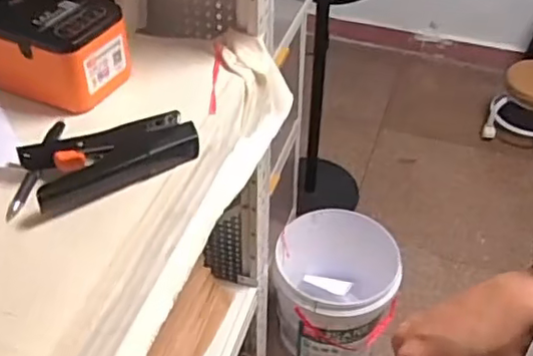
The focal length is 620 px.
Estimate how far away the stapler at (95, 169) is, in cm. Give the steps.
Endpoints: (10, 205), (196, 130)
Actual size ≈ 20.5 cm
Size in the image = √((196 - 10)² + (205 - 130)²) = 201 px
Depth = focal length × actual size / size in the image = 620 × 20.5 / 201 = 63.2 cm
